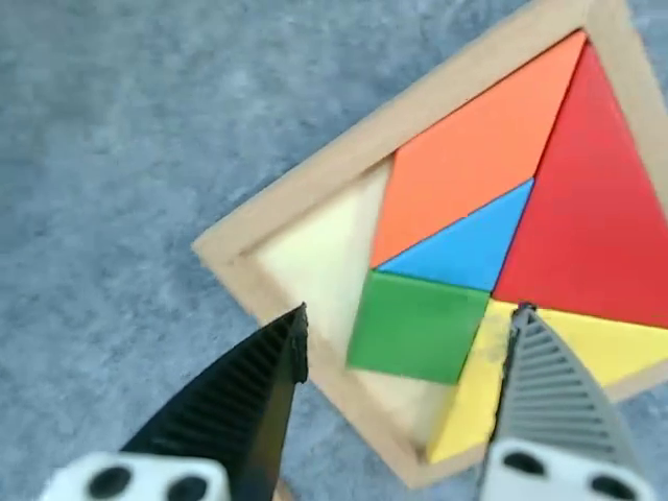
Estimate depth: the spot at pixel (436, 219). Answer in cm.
12.3 cm
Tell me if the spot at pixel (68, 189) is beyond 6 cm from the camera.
yes
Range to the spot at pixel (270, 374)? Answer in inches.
4.1 in
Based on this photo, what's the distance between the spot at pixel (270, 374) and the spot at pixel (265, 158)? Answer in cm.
5.7 cm
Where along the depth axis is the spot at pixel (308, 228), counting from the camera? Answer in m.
0.133 m
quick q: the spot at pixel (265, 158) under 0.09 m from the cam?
no
